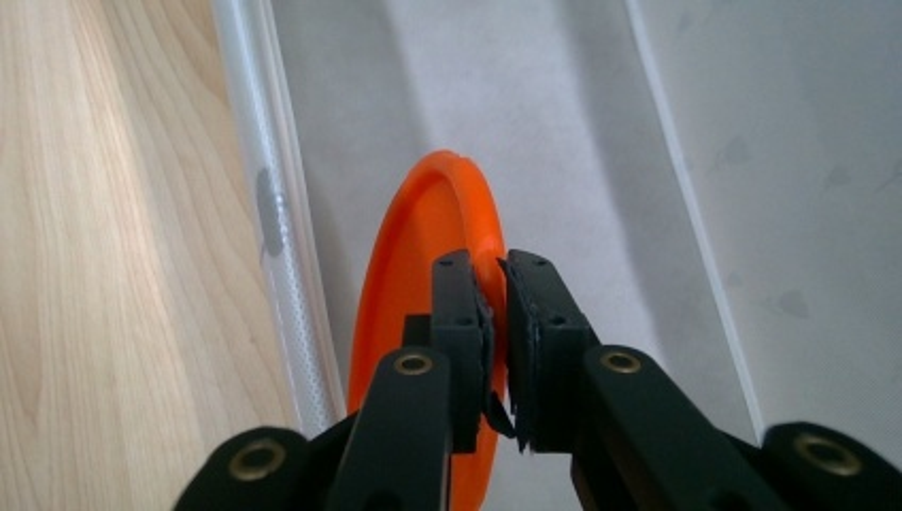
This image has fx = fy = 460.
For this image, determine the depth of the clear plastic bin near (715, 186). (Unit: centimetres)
approximately 31.5 cm
